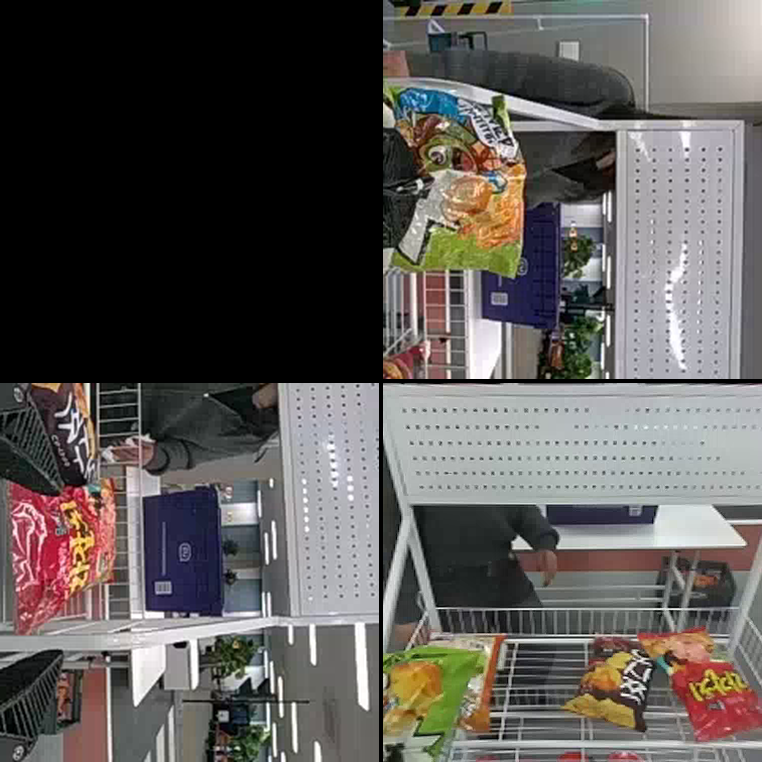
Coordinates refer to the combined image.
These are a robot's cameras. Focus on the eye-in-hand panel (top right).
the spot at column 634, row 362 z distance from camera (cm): 57
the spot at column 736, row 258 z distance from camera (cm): 57
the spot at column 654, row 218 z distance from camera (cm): 56
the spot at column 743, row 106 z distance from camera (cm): 231
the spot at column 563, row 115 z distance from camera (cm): 47
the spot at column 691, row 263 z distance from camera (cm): 57
